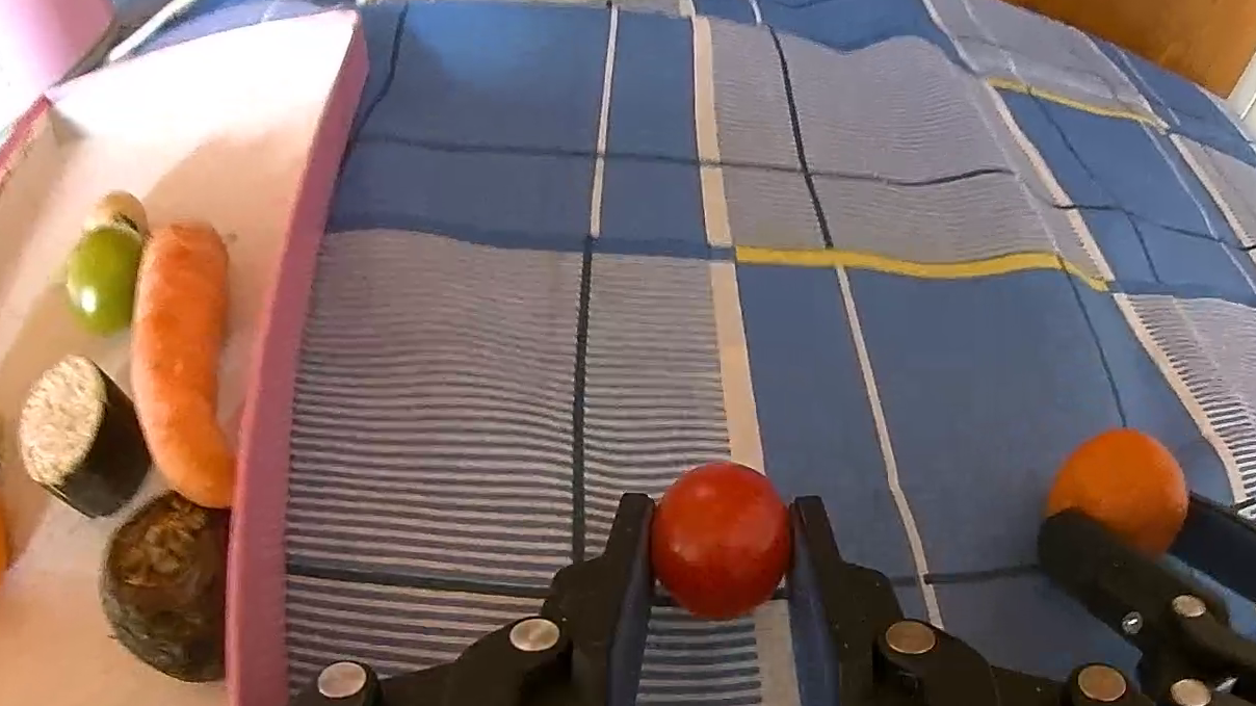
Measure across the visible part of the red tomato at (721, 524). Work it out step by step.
True size ≈ 2.9 cm
Edge pixels: (721, 462), (721, 618)
Size in pixels = 618 - 462 = 156 px
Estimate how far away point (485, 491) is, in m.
0.14
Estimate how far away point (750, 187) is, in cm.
22.4
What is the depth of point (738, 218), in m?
0.21
